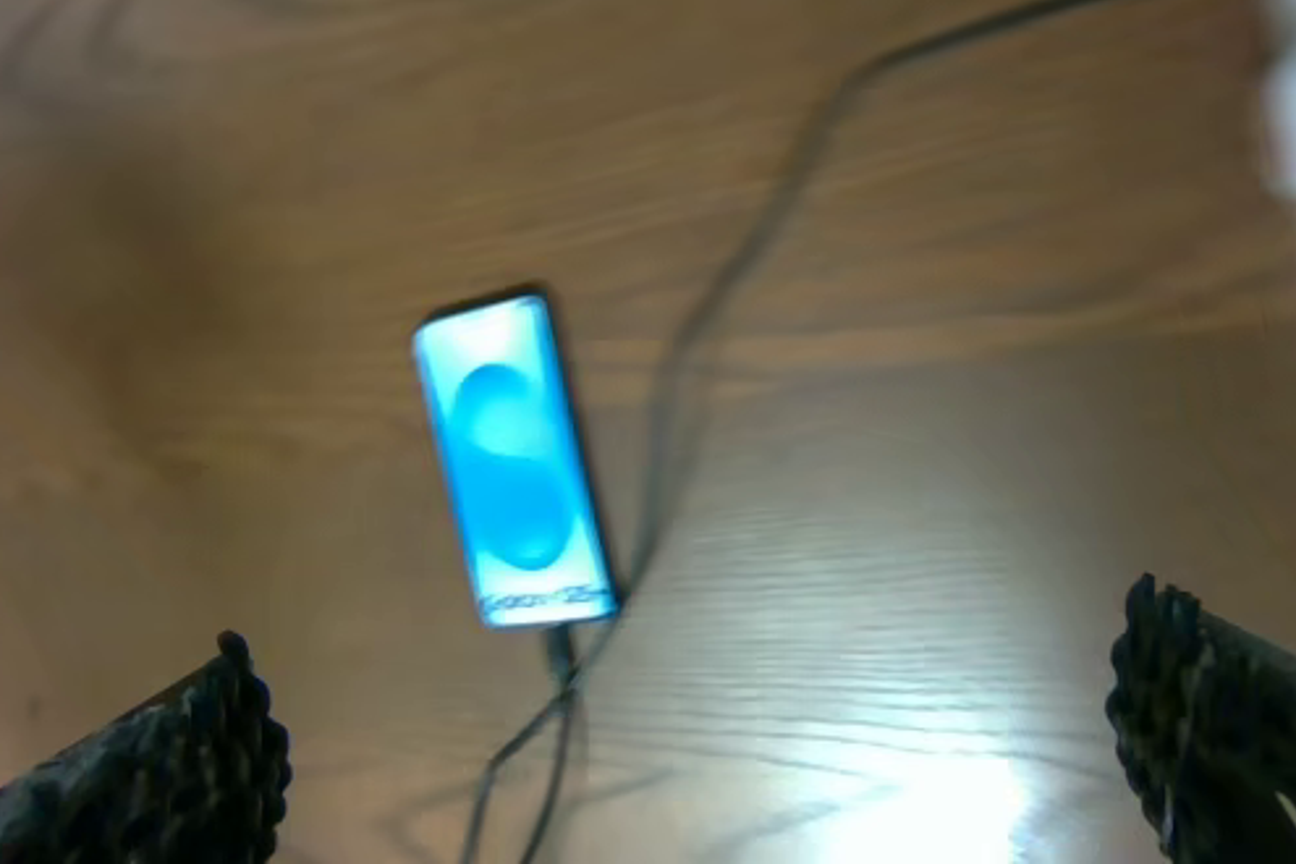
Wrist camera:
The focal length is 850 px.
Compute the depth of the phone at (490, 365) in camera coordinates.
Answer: 40.8cm.
